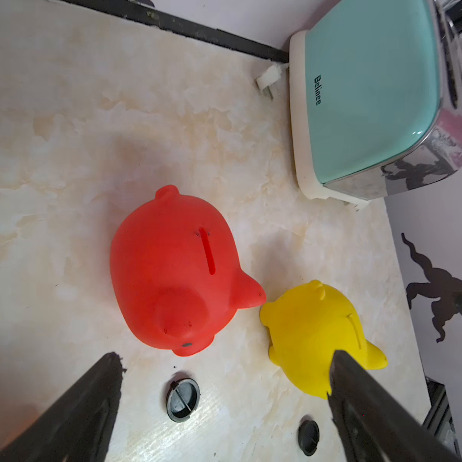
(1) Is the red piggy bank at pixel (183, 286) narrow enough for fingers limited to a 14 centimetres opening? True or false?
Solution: True.
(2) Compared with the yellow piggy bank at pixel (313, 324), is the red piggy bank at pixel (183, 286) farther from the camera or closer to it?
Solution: Closer.
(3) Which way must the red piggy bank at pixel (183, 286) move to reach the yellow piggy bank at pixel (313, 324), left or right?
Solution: Right.
